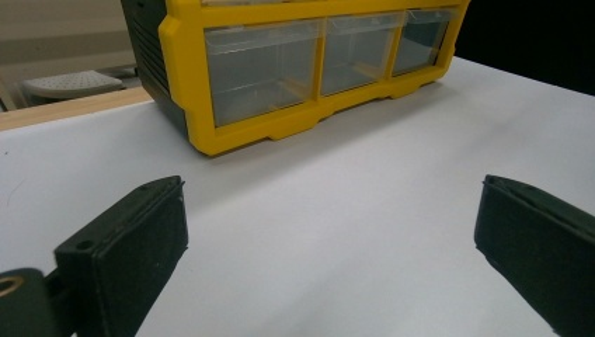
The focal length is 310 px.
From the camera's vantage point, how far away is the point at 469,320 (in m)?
0.17

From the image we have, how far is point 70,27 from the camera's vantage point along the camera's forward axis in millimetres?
947

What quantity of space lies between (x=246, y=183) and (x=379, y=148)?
13.8 cm

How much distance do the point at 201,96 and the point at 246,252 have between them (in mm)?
118

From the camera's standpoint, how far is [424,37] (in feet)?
1.32

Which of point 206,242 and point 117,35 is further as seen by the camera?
point 117,35

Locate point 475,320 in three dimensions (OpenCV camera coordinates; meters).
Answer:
(0.097, 0.084, 0.166)

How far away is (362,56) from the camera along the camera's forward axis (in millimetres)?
343

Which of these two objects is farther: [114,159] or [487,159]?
[487,159]

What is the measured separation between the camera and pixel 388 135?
323 mm

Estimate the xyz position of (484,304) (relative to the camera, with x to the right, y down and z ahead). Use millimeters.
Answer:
(108, 78, 174)

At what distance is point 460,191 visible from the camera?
25.4 centimetres

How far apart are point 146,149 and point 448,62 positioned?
1.367 feet

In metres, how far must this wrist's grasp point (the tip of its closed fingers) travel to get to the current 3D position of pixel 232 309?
0.10

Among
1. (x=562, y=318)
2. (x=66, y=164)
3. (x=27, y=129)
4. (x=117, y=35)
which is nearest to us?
(x=562, y=318)

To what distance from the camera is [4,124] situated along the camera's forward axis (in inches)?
12.01

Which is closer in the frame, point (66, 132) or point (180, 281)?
point (180, 281)

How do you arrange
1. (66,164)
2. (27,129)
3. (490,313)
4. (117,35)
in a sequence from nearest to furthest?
(490,313) < (66,164) < (27,129) < (117,35)

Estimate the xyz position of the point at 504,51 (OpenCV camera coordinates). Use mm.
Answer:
(503, -286, 735)

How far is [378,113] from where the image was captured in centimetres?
36.4

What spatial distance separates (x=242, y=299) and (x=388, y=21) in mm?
302

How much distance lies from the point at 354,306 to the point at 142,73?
0.990ft

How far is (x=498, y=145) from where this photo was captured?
31.8cm

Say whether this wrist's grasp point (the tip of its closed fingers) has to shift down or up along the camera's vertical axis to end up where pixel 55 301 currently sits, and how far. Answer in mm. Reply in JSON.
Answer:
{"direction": "down", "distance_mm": 17}

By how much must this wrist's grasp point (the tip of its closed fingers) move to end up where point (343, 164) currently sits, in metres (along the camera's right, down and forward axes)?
(0.031, -0.011, 0.162)

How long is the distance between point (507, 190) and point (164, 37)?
207 millimetres

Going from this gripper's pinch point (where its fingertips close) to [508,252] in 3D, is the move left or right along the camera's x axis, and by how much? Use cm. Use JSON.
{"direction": "right", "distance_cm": 4.2}
